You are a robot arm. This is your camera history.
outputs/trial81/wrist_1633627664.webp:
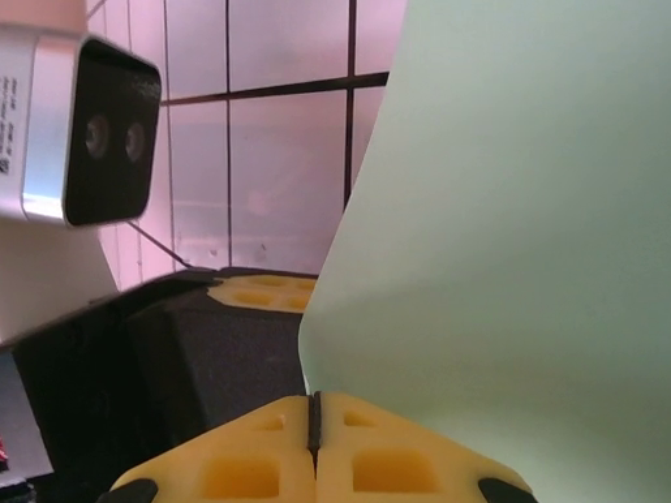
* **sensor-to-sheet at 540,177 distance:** 0.11 metres
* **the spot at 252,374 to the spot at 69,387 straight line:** 0.04 metres
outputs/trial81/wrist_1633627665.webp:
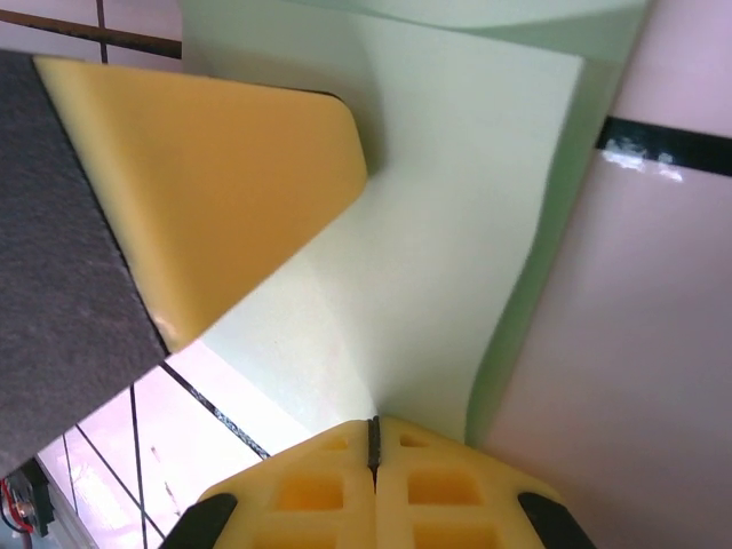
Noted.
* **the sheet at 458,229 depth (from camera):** 0.07 metres
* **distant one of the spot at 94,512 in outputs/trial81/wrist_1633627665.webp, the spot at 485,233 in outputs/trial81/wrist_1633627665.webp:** the spot at 94,512 in outputs/trial81/wrist_1633627665.webp
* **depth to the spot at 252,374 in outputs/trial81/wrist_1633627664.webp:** 0.11 metres
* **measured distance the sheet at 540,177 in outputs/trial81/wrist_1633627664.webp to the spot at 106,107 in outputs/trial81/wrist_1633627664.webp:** 0.10 metres
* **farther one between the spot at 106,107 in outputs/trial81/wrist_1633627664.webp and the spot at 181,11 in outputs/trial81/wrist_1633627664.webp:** the spot at 181,11 in outputs/trial81/wrist_1633627664.webp
